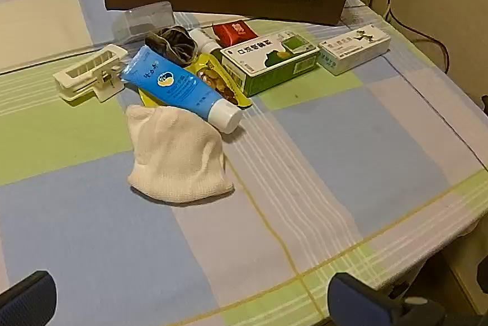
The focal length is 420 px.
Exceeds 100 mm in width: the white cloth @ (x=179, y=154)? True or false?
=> False
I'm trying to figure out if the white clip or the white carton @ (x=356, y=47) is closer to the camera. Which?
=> The white clip
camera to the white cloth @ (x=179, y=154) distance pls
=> Approximately 351 mm
